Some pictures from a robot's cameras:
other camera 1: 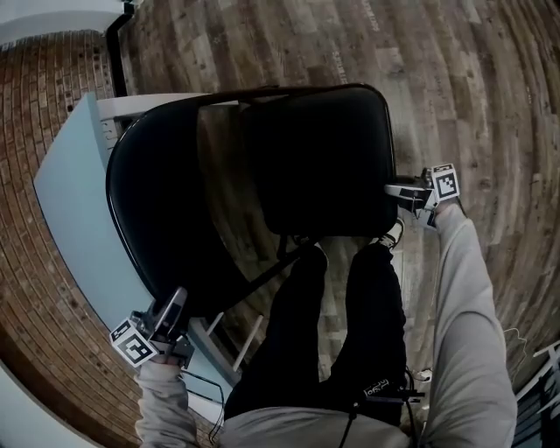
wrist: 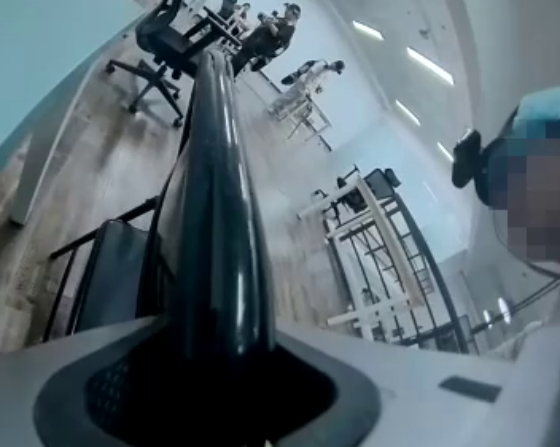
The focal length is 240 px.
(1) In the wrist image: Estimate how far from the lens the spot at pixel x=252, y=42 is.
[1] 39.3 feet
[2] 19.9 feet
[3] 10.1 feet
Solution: [3] 10.1 feet
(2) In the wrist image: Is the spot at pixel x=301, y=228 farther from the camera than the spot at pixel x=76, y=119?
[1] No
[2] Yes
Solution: [2] Yes
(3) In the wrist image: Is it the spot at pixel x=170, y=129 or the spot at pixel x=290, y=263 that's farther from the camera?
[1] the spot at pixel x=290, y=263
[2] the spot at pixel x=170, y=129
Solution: [1] the spot at pixel x=290, y=263
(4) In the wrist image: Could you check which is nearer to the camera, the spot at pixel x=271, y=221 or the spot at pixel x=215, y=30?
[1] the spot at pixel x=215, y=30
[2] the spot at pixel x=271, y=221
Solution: [1] the spot at pixel x=215, y=30
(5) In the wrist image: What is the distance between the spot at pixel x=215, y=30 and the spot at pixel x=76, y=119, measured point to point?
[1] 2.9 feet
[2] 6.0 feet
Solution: [1] 2.9 feet
